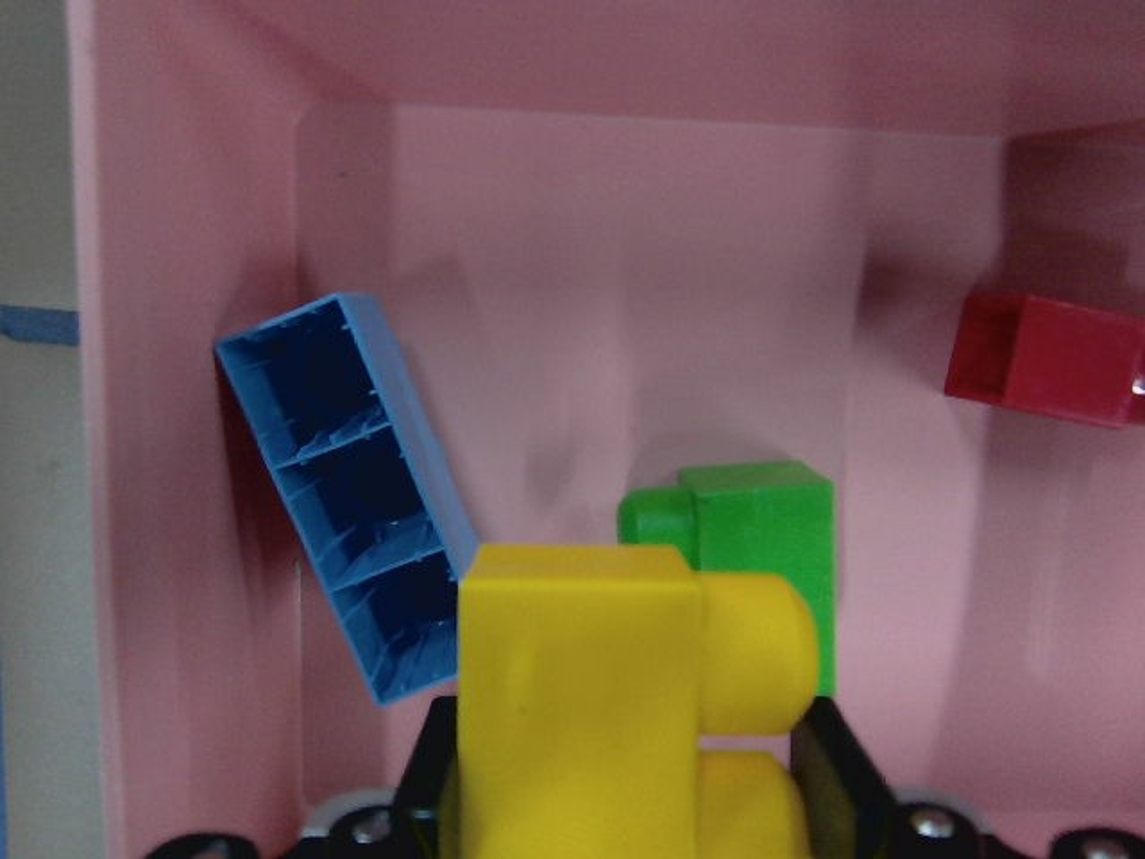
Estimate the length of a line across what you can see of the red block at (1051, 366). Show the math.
Actual size ≈ 3.0 cm
Endpoints: (1042, 414), (1065, 302)
Size in pixels = √((1065 − 1042)² + (414 − 302)²) = 114 px
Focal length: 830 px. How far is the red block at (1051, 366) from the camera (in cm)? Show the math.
Depth = focal length × actual size ÷ size in pixels = 830 × 3.0 ÷ 114 = 21.8 cm
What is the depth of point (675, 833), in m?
0.128
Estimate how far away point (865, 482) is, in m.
0.256
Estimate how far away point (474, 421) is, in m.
0.246
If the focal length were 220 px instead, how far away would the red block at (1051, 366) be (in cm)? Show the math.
Depth = focal length × actual size ÷ size in pixels = 220 × 3.0 ÷ 114 = 5.8 cm
